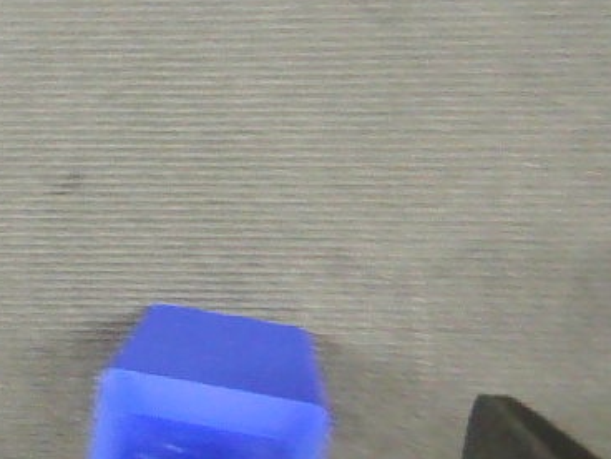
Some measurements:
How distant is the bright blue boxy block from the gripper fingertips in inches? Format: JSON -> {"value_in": 1.4}
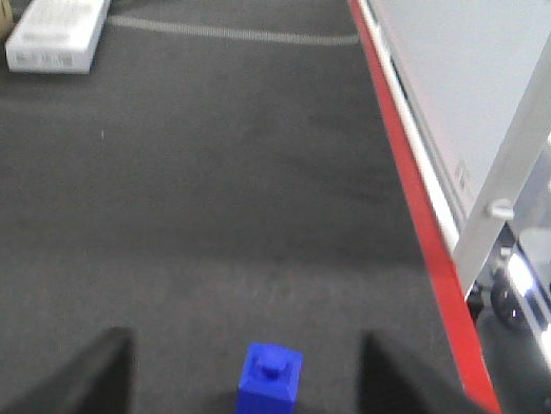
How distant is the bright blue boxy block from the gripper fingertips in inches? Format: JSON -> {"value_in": 11.8}
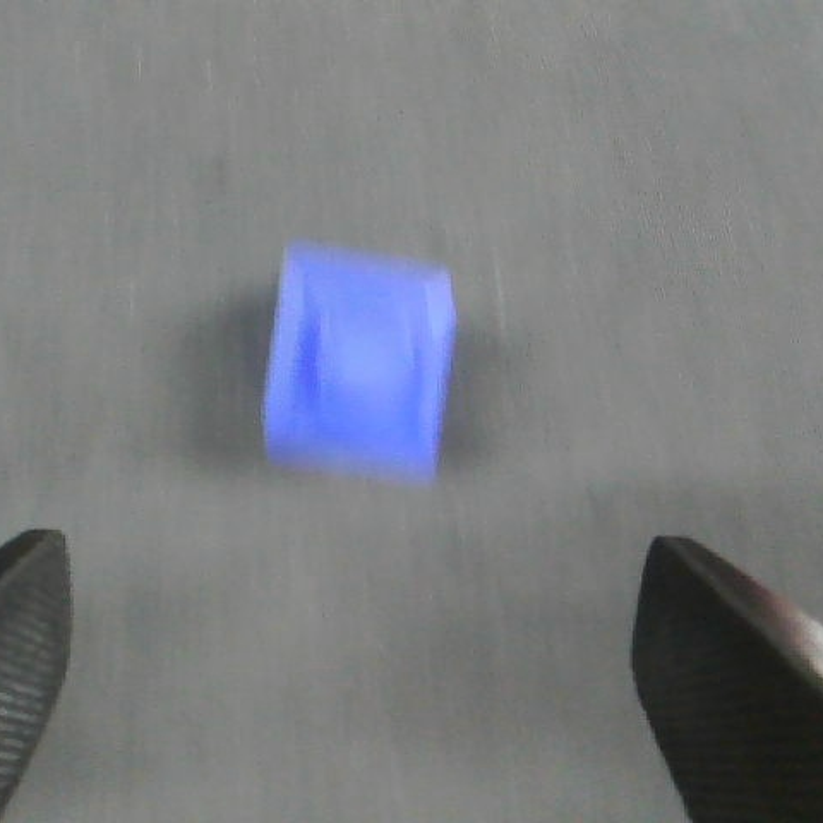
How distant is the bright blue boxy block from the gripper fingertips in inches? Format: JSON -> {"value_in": 4.1}
